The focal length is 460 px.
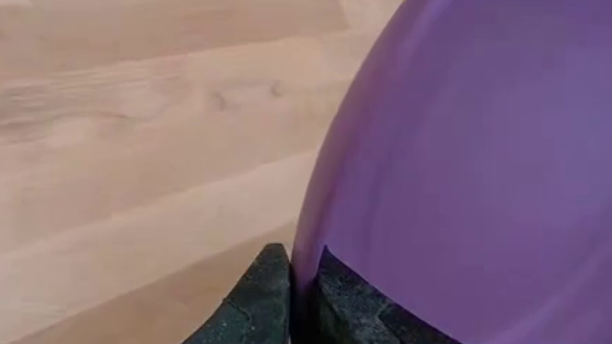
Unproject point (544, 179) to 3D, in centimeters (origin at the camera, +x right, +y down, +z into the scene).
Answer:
(7.2, 0.2, 14.9)

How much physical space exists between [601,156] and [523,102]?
0.147ft

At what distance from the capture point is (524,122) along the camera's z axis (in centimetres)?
13.5

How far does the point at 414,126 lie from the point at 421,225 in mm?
31

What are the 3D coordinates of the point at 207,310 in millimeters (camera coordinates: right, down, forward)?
(-62, 87, 279)

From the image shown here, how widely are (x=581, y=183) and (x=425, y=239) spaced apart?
2.39 inches

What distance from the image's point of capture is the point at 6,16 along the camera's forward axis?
10.13 inches

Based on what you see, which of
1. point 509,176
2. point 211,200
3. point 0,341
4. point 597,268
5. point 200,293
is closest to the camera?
point 509,176

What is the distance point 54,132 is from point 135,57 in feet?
0.254

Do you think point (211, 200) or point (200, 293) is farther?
point (211, 200)

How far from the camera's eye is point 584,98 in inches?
5.63

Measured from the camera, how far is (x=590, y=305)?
0.605ft

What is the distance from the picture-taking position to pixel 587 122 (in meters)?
0.147

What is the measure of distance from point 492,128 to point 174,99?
0.229 m

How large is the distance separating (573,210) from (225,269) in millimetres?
200

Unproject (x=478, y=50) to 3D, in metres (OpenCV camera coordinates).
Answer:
(0.041, -0.029, 0.116)

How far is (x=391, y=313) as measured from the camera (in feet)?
0.238

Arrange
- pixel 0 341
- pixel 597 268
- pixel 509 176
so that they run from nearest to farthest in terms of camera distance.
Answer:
1. pixel 509 176
2. pixel 597 268
3. pixel 0 341

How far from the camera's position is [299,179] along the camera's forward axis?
13.81 inches

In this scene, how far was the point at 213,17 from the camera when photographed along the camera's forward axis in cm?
34.7

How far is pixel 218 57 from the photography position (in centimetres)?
34.1

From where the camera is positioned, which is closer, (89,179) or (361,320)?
(361,320)

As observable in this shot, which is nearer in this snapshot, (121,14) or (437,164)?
(437,164)
